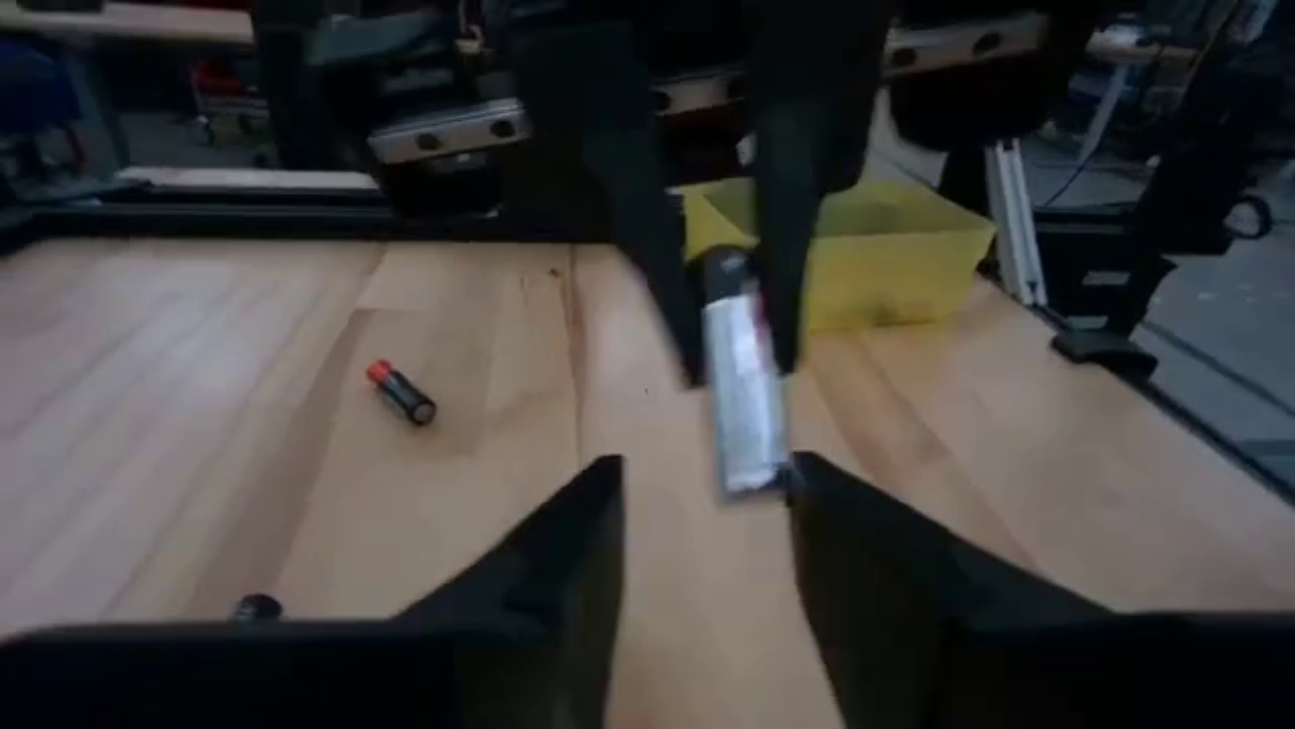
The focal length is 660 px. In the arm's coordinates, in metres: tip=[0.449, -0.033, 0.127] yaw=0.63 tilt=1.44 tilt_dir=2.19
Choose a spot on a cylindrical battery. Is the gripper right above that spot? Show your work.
Cylindrical battery: at (753, 454)
Where the gripper would land: (712, 484)
Offset right in the image ≈ 0.006 m
Offset up in the image ≈ 0.001 m
Image right, in the arm's axes = (cos(yaw), sin(yaw)) = (cos(0.63), sin(0.63)) = (0.808, 0.589)
Image up, in the arm's axes = (-sin(yaw), cos(yaw)) = (-0.589, 0.808)
Move = offset right × image right + offset up × image up = 0.006 × (0.808, 0.589) + 0.001 × (-0.589, 0.808) = (0.004, 0.004) m
Goal = tip + move = (0.449, -0.033) + (0.004, 0.004) = (0.453, -0.029) m
Length of the move = √(0.004² + 0.004²) = 0.006 m
Lined up (within 0.02 m)? 0.006 < 0.02, so yes
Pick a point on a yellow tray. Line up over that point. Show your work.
Yellow tray: at (901, 244)
Where the gripper would land: (712, 484)
Offset right in the image ≈ 0.148 m
Offset up in the image ≈ 0.313 m
Image right, in the arm's axes = (cos(yaw), sin(yaw)) = (cos(0.63), sin(0.63)) = (0.808, 0.589)
Image up, in the arm's axes = (-sin(yaw), cos(yaw)) = (-0.589, 0.808)
Move = offset right × image right + offset up × image up = 0.148 × (0.808, 0.589) + 0.313 × (-0.589, 0.808) = (-0.065, 0.340) m
Goal = tip + move = (0.449, -0.033) + (-0.065, 0.340) = (0.384, 0.307) m
Length of the move = √((-0.065)² + 0.340²) = 0.346 m
Lined up to begin with (within 0.02 m)? 0.346 ≥ 0.02, so no
